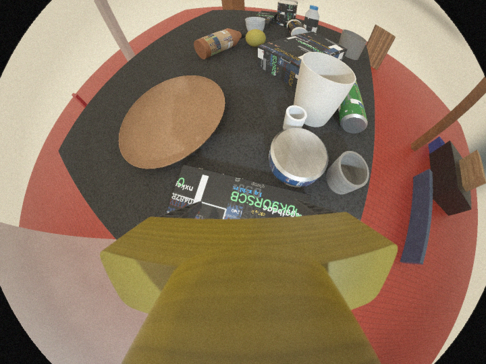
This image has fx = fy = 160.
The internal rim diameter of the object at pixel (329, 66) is 8 centimetres.
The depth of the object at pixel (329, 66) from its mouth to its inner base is 10 centimetres.
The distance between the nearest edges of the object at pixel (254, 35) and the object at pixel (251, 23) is 6 centimetres.
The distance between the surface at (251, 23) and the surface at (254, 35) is 11 centimetres.
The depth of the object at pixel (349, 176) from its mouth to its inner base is 4 centimetres.
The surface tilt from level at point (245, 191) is 0°.
